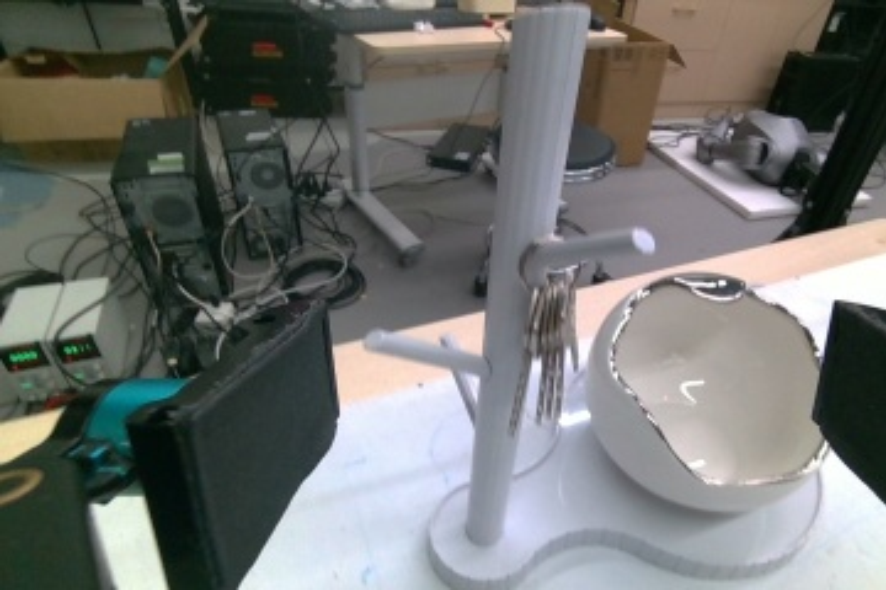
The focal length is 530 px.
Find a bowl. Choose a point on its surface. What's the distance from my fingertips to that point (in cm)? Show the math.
Where the fingertips would meet: pixel (570, 325), depth ≈ 11.2 cm
Bowl: pixel (705, 360), depth ≈ 34.9 cm
Forward = object depth − fingertip depth = 34.9 − 11.2 = 23.7 cm
Right of the fingertips ≈ 11.1 cm
Down from the fingertips ≈ 3.7 cm
Distance = √(forward² + right² + down²) = √(23.7² + 11.1² + 3.7²) = 26.4 cm
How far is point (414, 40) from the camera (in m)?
1.257
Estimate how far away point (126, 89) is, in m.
1.807
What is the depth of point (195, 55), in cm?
223.0
